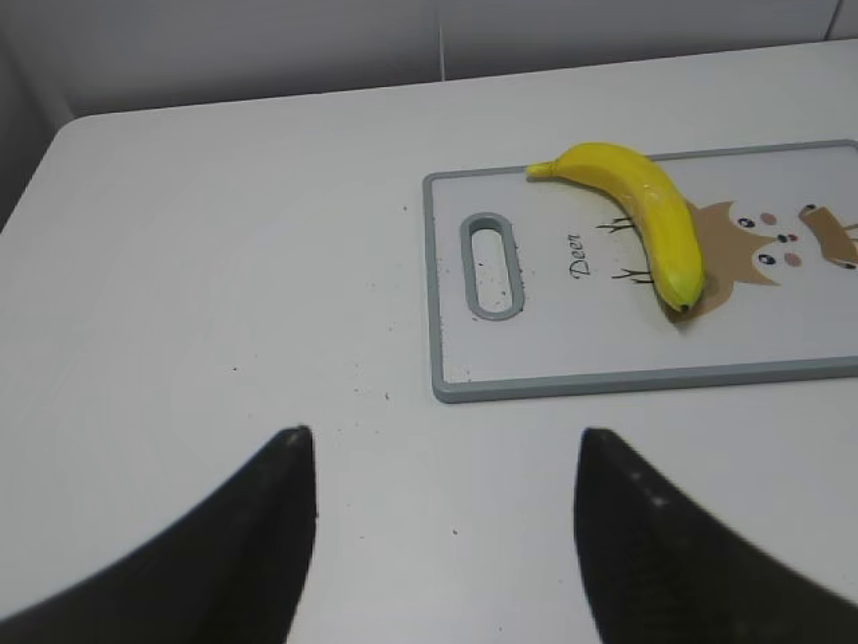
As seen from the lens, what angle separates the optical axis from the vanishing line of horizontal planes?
50 deg
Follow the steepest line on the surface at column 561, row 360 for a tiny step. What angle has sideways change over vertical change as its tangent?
89 deg
